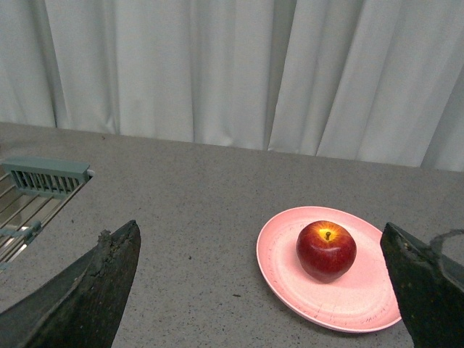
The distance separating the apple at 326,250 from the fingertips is 31.5 centimeters.
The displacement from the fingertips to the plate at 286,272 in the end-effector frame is 7.2 centimeters right, 27.0 centimeters down and 22.5 centimeters forward.
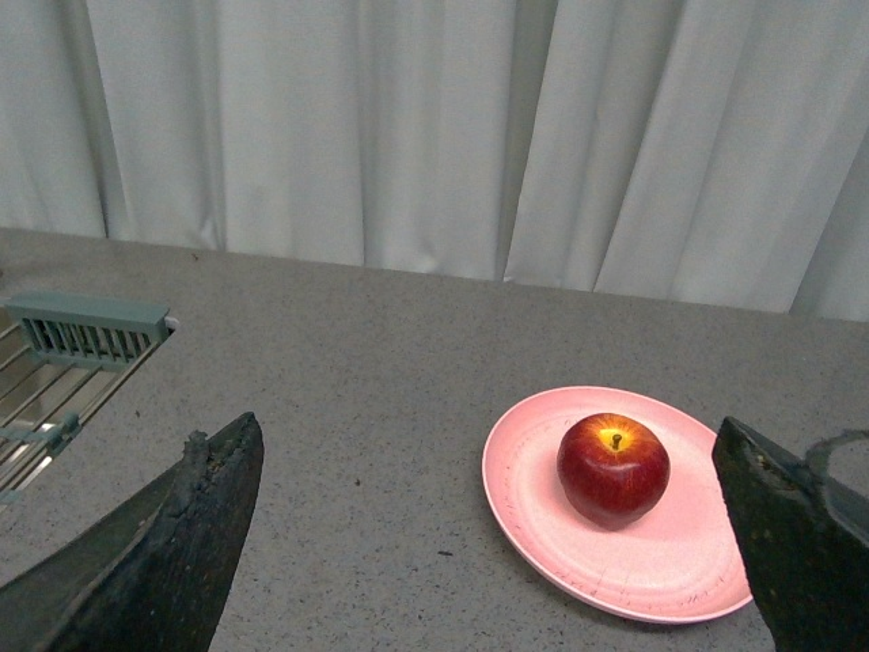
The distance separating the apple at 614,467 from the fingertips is 31.6 centimeters.
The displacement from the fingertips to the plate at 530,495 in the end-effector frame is 6.9 centimeters right, 26.8 centimeters down and 23.8 centimeters forward.
